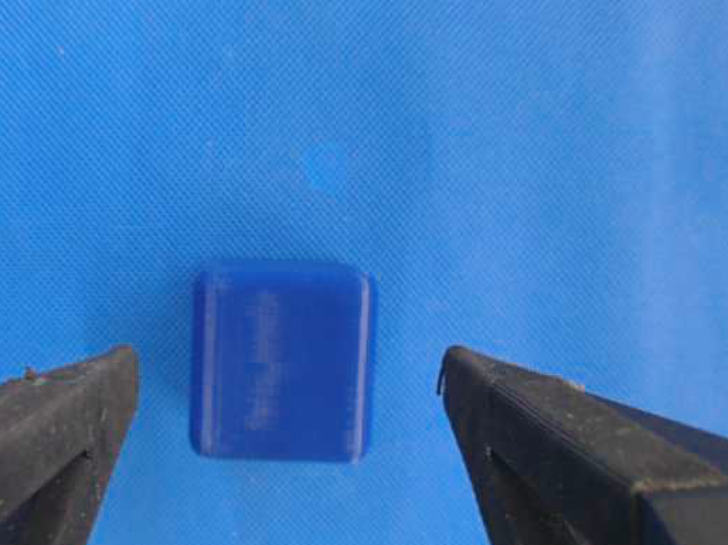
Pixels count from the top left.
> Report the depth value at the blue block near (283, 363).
177 mm.
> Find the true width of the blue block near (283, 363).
Probably around 35 mm.
